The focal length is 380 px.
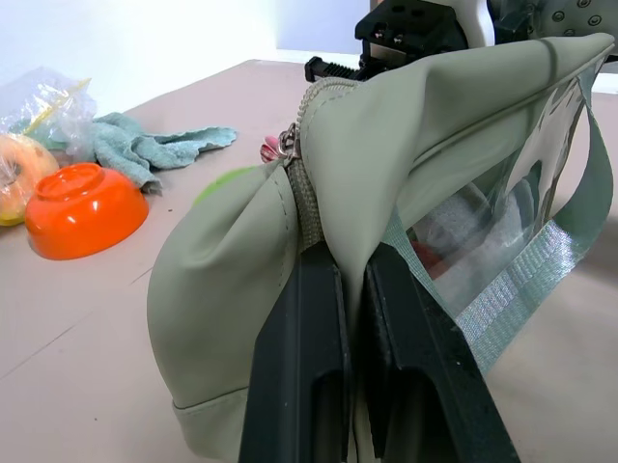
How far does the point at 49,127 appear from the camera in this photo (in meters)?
0.381

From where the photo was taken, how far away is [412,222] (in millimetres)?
115

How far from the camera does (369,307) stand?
69mm

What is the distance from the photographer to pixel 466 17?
0.577ft

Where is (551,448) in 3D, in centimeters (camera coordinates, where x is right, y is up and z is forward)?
(10.9, -9.8, 16.9)

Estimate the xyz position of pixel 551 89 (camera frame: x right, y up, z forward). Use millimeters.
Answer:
(93, 55, 143)

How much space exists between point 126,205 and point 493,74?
32.4cm

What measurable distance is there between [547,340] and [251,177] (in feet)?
0.631

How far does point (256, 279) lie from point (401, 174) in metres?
0.046

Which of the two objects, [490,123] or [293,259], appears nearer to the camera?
[293,259]

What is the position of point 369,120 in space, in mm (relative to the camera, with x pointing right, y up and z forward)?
(15, 28, 96)

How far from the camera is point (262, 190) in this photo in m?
0.102

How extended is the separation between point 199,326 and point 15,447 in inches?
7.30

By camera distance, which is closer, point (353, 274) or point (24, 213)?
point (353, 274)

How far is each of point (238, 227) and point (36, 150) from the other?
370 millimetres

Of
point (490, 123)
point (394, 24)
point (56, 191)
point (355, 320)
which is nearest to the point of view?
point (355, 320)

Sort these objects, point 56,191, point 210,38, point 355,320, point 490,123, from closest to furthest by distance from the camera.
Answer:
point 355,320, point 490,123, point 56,191, point 210,38

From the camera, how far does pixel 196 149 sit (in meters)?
0.445

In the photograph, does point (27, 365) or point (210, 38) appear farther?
point (210, 38)

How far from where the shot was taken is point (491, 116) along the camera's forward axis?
0.128 meters

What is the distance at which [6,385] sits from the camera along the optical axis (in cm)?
23.3

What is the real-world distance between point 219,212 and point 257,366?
0.175 ft

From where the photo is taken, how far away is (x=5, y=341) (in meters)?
0.260
